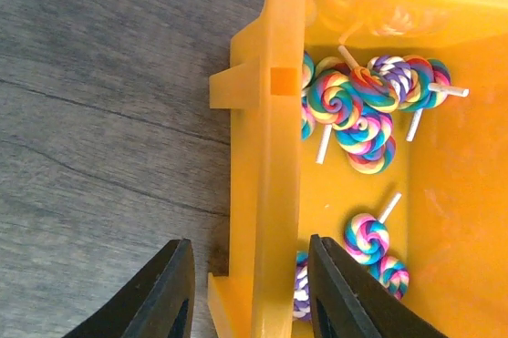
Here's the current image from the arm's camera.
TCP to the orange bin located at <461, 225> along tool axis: 5.7 centimetres
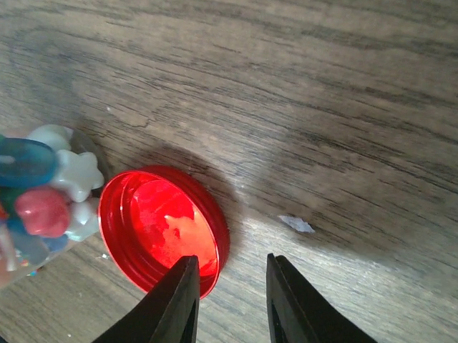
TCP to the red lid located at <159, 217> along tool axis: 3.6 centimetres
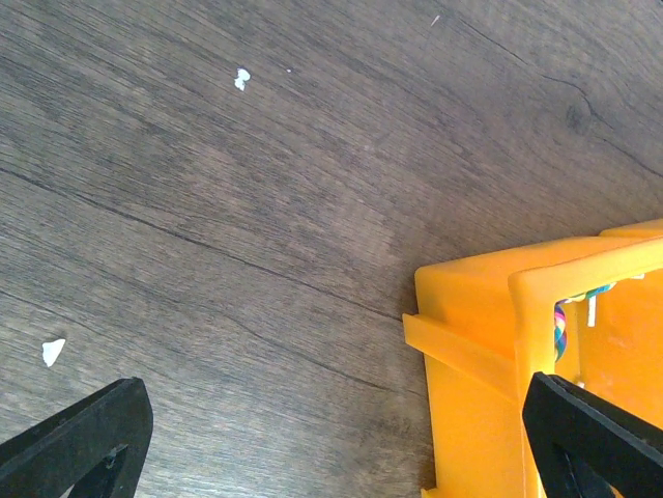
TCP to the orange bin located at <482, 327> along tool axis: 4.9 centimetres
